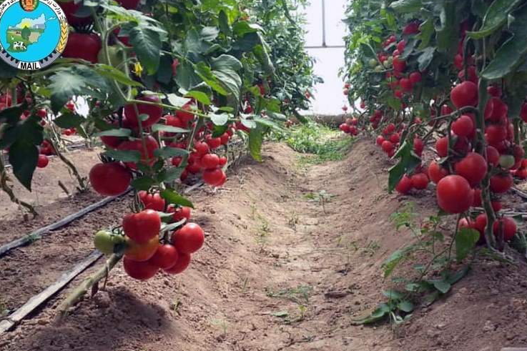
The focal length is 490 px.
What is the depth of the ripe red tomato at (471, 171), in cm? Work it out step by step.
Edge pixels: (461, 159), (484, 178)
True size ≈ 9.4 cm
Size in pixels = sqrt((484 - 461)^2 + (178 - 159)^2) = 30 px
Depth = focal length * true size / size in pixels = 490 * 9.4 / 30 = 153.5 cm
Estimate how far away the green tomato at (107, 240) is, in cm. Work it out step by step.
Edge pixels: (93, 242), (125, 242)
True size ≈ 9.4 cm
Size in pixels = 125 - 93 = 32 px
Depth = focal length * true size / size in pixels = 490 * 9.4 / 32 = 143.9 cm
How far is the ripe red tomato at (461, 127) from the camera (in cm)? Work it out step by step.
Edge pixels: (451, 126), (475, 126)
True size ≈ 7.9 cm
Size in pixels = 475 - 451 = 24 px
Depth = focal length * true size / size in pixels = 490 * 7.9 / 24 = 161.3 cm
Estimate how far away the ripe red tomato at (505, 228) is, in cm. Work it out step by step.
Edge pixels: (492, 229), (517, 229)
True size ≈ 9.6 cm
Size in pixels = 517 - 492 = 25 px
Depth = focal length * true size / size in pixels = 490 * 9.6 / 25 = 188.2 cm
